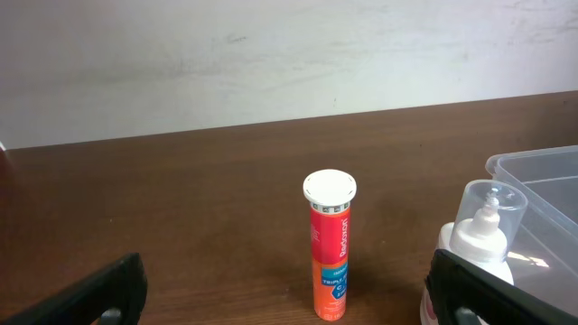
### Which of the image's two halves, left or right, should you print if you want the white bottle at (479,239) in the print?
Right.

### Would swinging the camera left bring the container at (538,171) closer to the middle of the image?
No.

